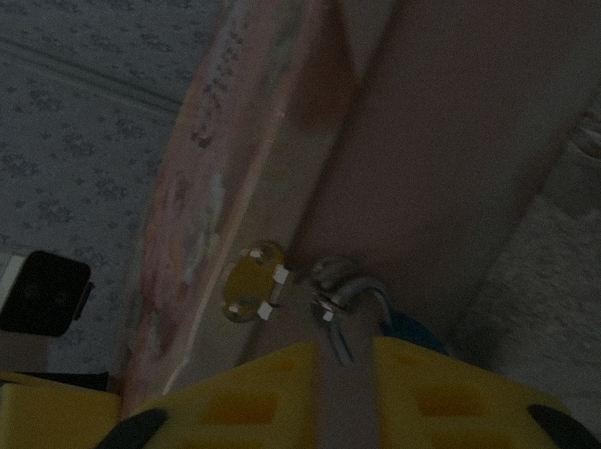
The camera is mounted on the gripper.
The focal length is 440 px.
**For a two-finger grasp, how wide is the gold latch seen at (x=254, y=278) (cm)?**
1.4 centimeters

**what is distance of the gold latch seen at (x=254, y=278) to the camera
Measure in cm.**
10.4 centimeters

